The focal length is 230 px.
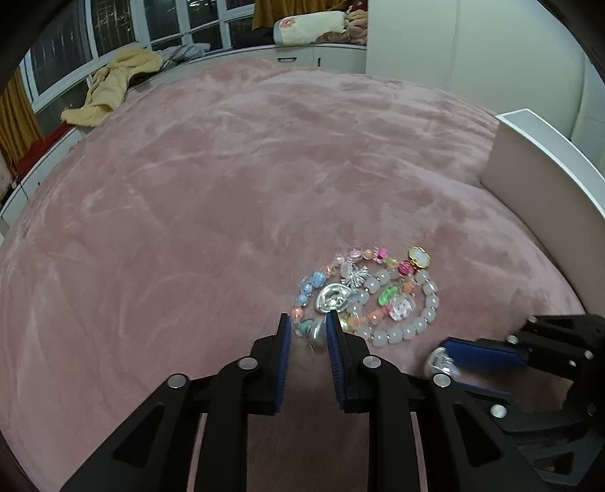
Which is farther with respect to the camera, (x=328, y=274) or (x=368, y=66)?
(x=368, y=66)

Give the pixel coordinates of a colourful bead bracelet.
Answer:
[314, 282]

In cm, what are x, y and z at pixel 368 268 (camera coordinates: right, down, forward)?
(4.3, 0.5, 15.2)

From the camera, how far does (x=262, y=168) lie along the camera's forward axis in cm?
20.7

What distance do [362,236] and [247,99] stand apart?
0.313m

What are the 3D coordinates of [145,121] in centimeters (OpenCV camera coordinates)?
(-26.3, -23.1, 26.5)

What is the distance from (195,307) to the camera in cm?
13.7

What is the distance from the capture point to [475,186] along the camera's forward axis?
0.206m

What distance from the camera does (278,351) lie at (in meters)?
0.088

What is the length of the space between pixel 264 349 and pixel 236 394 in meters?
0.030

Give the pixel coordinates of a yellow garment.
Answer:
(110,91)

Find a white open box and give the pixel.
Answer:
[529,151]

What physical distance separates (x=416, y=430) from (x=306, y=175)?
0.212 meters

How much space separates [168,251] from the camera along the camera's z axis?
15.8 centimetres

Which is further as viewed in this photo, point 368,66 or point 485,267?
point 368,66

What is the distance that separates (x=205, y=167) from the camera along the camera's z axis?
0.207 m

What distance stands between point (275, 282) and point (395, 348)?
0.086 meters

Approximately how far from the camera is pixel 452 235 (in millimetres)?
165

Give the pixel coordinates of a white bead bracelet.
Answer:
[416,322]

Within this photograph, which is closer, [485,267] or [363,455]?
[363,455]

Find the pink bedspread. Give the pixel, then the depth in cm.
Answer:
(227, 189), 19.1 cm

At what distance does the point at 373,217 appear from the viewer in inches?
6.91

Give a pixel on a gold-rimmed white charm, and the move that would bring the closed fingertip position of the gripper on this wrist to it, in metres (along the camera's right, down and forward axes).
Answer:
[419, 256], offset (0.084, -0.038, 0.026)
